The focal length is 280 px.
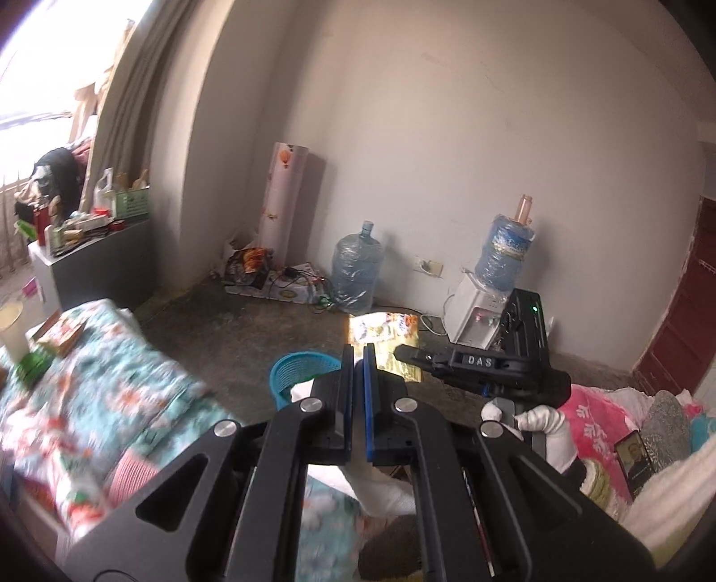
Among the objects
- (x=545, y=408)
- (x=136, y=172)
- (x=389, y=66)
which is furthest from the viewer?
(x=389, y=66)

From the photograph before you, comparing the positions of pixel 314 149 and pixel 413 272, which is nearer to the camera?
pixel 314 149

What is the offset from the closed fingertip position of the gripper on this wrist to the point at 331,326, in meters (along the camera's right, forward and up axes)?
(-0.144, 1.238, -0.173)

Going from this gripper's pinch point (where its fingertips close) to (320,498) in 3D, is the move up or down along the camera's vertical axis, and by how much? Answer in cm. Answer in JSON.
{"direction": "down", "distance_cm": 19.0}

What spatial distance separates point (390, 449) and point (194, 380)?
35.9cm

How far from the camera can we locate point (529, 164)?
51.28 inches

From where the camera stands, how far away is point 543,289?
1.56 meters

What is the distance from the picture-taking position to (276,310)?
1.35 m

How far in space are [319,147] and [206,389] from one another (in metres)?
1.45

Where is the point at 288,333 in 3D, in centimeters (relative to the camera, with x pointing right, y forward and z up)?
(-32.8, 122.8, -22.4)

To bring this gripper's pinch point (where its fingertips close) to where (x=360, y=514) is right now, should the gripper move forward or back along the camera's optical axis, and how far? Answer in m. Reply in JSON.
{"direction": "forward", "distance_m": 0.093}

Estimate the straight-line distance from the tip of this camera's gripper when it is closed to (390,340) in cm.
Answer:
17.4

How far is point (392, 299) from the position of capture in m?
1.74

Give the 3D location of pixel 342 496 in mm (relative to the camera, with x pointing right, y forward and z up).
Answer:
(-19, 233, -230)

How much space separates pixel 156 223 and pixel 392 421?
148.1cm

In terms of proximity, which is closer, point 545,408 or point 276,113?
point 545,408

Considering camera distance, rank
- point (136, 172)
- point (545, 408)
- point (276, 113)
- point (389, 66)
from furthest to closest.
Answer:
point (276, 113) > point (389, 66) > point (136, 172) > point (545, 408)

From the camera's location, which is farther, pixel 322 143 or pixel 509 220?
pixel 322 143

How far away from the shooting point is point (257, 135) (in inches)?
56.15

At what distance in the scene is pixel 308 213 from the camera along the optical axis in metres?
1.59

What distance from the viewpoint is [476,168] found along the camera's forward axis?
4.499 feet

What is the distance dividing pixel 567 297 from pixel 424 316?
108.3 cm

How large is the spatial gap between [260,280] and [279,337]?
0.32 m

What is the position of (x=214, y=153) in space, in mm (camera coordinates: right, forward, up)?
(-730, 1123, 655)

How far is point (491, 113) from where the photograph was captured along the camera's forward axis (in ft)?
4.03

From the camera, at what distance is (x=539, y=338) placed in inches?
8.57

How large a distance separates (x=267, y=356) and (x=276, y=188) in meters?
0.85
